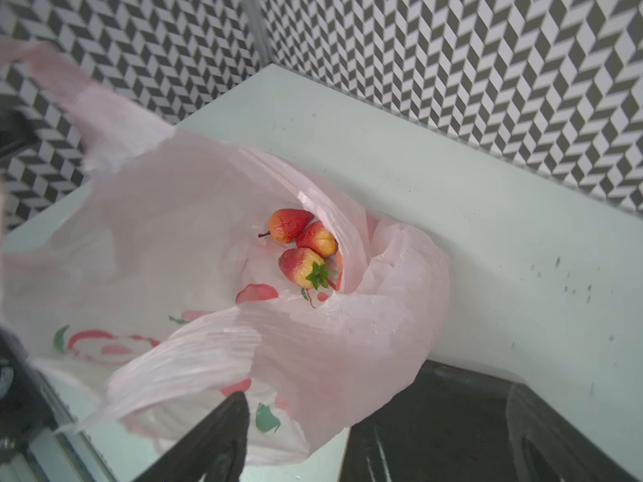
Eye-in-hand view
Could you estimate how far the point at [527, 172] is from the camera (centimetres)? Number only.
45.6
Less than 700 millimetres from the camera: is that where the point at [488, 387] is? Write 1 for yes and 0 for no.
1
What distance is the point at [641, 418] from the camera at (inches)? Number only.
10.4
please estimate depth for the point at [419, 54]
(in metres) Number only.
0.490
